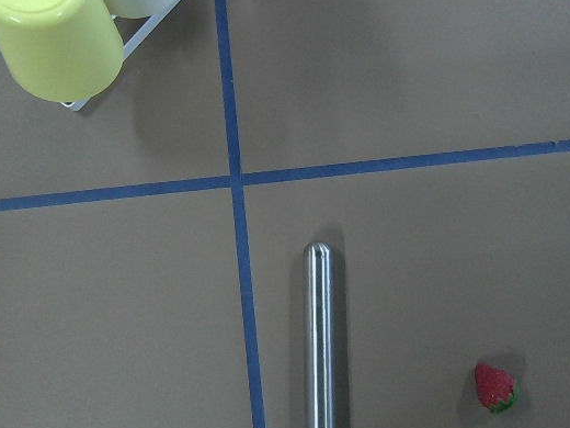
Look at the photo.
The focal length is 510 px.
### Camera-to-spot at pixel 439,30 range? A rough figure will do.
424mm from the camera.

### Calculate the distance from the spot at pixel 205,154 to the spot at pixel 439,30. A rough figure will do.
Looks like 223mm.

### Does the spot at pixel 520,291 sit beyond the 300mm mark from the camera? True or false?
true

### how far away is the spot at pixel 485,206 from the camera in this shot
A rough figure will do.
Roughly 415mm.

